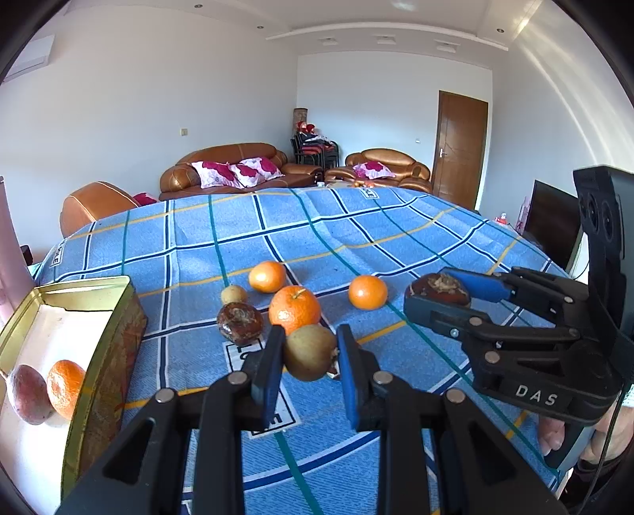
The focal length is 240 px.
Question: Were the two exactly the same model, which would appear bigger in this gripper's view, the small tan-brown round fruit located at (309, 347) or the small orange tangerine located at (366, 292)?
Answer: The small tan-brown round fruit

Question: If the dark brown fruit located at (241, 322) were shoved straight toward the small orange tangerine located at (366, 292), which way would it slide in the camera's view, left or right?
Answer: Right

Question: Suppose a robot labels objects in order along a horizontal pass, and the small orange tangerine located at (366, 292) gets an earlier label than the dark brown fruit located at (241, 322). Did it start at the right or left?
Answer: Right

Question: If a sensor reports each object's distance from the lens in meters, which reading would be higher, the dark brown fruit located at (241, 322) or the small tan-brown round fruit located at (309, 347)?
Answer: The dark brown fruit

